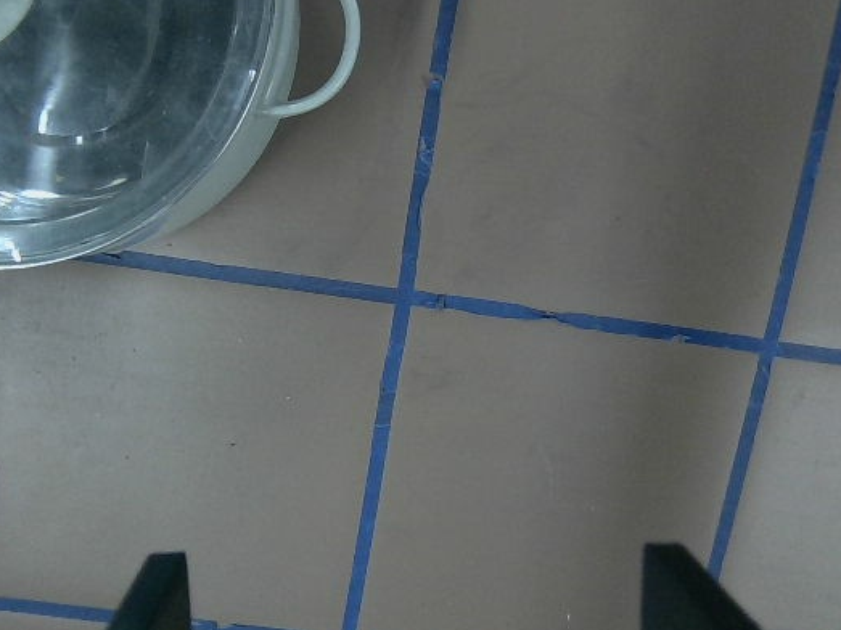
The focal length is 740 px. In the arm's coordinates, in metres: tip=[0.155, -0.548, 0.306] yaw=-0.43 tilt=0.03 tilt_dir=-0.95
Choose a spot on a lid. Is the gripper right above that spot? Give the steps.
Lid: pixel (24, 150)
Spot straight below the gripper: (364, 335)
Offset right in the picture ≈ -0.167 m
Offset up in the picture ≈ 0.110 m
Picture right, in the arm's axes = (cos(yaw), sin(yaw)) = (cos(-0.43), sin(-0.43)) = (0.909, -0.417)
Picture up, in the arm's axes = (-sin(yaw), cos(yaw)) = (0.417, 0.909)
Move = offset right * picture right + offset up * picture up = -0.167 * (0.909, -0.417) + 0.110 * (0.417, 0.909) = (-0.106, 0.170) m
Goal = tip + move = (0.155, -0.548) + (-0.106, 0.170) = (0.049, -0.378) m
Distance to move = sqrt((-0.106)^2 + 0.170^2) = 0.200 m
Lined up (within 0.02 m)? 0.200 >= 0.02, so no
